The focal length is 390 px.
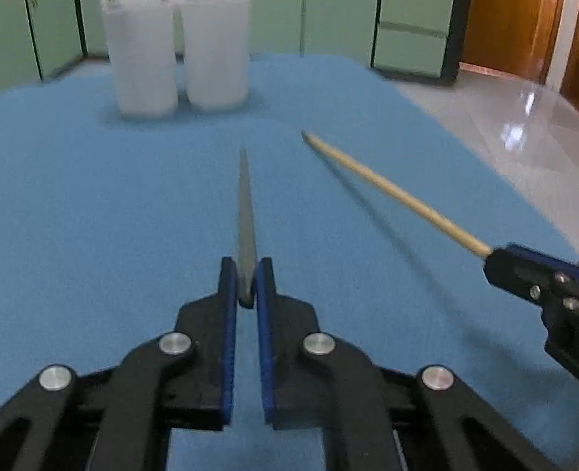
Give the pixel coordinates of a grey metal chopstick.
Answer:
[245, 206]

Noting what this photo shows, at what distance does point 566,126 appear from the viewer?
1680 millimetres

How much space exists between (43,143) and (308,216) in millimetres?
274

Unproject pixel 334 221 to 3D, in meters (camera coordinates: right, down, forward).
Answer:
(0.032, -0.009, 0.271)

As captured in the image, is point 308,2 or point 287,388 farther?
point 308,2

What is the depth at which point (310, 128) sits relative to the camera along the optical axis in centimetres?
36.8

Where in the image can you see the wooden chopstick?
(399,192)

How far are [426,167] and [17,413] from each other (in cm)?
34.2

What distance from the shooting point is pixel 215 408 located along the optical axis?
0.068 metres

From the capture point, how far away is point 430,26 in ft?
5.267

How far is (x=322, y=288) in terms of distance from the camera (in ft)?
0.745

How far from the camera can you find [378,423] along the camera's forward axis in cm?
6.2

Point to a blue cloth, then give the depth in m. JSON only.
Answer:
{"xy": [25, 237], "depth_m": 0.231}

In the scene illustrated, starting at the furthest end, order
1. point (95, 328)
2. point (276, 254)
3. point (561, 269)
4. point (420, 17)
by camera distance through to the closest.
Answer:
point (420, 17) → point (276, 254) → point (95, 328) → point (561, 269)

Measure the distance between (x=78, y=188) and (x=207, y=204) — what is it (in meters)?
0.111

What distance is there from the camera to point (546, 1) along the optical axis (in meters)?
1.777

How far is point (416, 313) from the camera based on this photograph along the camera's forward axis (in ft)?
0.707

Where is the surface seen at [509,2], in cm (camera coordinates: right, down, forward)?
(150.0, -141.7, 185.4)

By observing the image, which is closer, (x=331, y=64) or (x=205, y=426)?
(x=205, y=426)

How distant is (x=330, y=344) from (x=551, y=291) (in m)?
0.101
